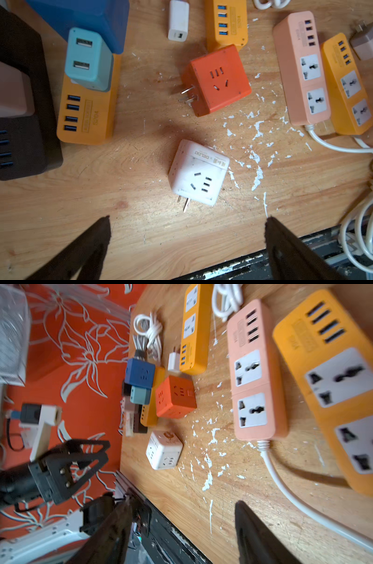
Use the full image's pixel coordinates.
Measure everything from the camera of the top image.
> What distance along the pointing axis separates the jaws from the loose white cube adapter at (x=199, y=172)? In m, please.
0.078 m ahead.
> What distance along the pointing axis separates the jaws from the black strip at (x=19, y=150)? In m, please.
0.078 m ahead.
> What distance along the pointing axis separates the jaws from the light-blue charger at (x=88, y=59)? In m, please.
0.085 m ahead.
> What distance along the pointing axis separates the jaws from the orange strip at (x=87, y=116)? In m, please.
0.105 m ahead.
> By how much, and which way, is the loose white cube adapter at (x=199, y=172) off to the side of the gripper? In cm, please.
Maybe 1.6 cm right.
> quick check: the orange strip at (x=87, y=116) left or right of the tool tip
Left, judging by the image.
